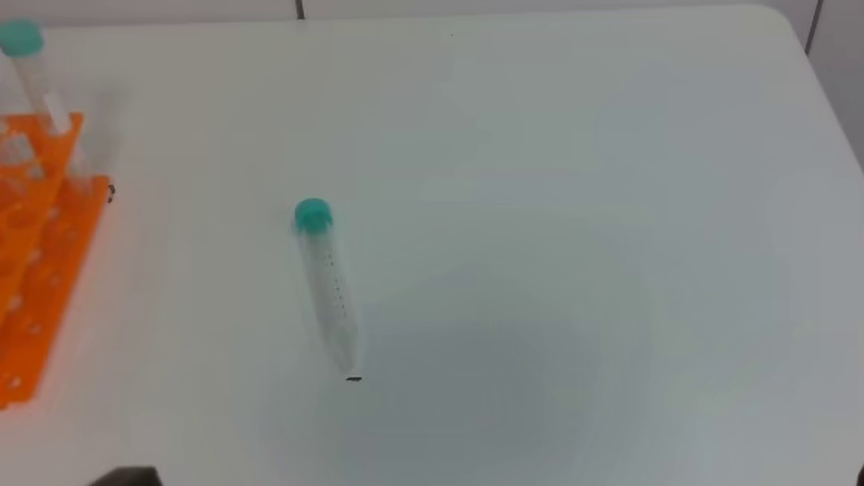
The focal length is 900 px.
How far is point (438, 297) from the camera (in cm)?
49.0
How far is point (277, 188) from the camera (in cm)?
54.4
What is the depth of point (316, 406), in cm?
44.4
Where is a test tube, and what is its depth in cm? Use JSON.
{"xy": [335, 310], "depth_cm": 48.3}
